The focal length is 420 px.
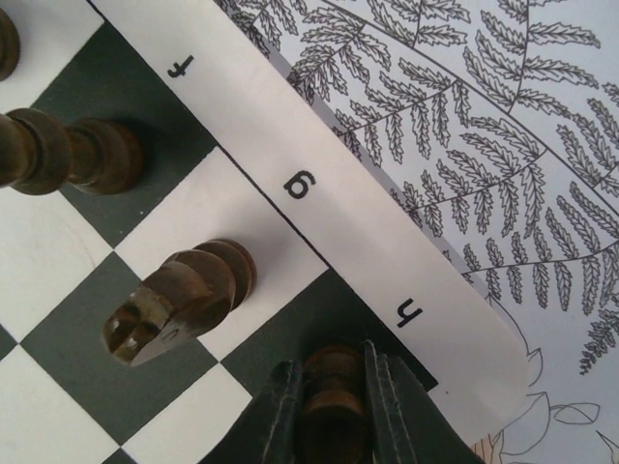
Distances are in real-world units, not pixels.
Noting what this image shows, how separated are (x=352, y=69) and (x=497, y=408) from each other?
0.277 ft

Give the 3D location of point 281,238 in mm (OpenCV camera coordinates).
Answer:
(-6, 1, 96)

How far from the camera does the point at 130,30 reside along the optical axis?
9.4 centimetres

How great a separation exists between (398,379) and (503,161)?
5.1 cm

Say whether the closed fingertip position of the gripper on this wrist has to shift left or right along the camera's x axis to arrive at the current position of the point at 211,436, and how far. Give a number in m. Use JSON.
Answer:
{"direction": "left", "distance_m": 0.032}

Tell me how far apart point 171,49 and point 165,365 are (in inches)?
2.94

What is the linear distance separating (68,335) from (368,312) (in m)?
0.08

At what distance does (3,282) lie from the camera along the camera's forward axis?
108 mm

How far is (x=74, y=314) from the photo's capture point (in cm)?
10.6

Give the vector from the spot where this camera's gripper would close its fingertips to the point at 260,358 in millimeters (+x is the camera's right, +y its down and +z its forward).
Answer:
(-19, -4, 6)

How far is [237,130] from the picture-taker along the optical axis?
0.307 feet

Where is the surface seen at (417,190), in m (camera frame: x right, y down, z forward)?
(0.024, -0.009, 0.091)

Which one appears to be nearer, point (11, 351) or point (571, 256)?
point (571, 256)

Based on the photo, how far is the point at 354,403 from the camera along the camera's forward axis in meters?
0.08

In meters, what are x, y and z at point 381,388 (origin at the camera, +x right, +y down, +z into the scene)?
(0.014, 0.029, 0.076)

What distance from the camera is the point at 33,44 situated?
98 millimetres

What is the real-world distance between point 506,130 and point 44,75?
10.5cm

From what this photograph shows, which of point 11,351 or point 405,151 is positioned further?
point 11,351

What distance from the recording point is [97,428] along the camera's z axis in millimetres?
110

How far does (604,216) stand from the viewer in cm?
8.6

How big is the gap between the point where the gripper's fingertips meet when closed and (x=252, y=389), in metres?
0.02

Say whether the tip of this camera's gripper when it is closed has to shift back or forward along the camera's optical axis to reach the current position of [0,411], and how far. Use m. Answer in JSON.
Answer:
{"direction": "forward", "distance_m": 0.019}

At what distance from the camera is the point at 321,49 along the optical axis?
90mm

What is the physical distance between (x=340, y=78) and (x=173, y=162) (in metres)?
0.04
